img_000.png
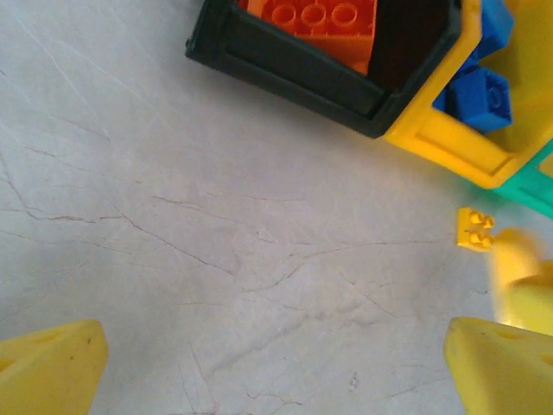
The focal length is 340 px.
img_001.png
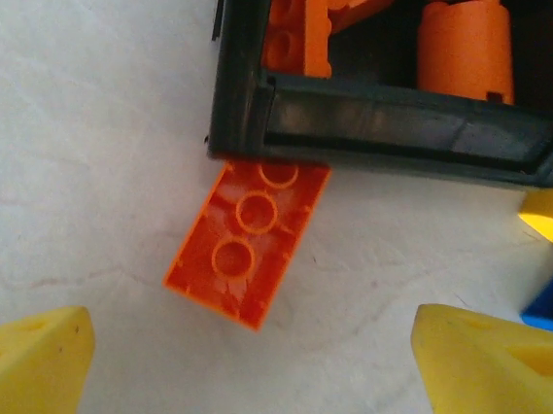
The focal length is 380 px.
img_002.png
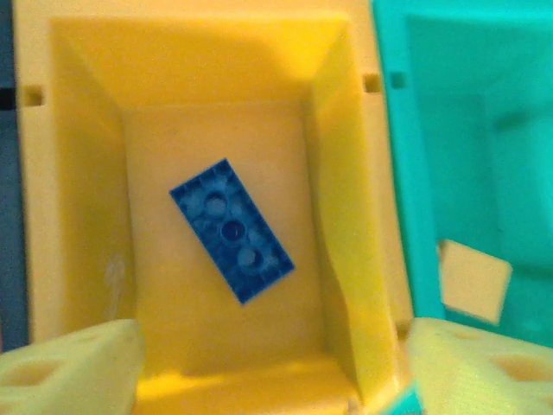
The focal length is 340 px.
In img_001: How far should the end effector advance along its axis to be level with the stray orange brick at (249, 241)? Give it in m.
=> 0.030 metres
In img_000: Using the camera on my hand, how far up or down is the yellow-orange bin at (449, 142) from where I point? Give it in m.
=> 0.015 metres up
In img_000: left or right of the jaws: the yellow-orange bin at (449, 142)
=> right
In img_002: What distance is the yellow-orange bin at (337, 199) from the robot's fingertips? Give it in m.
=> 0.074 metres
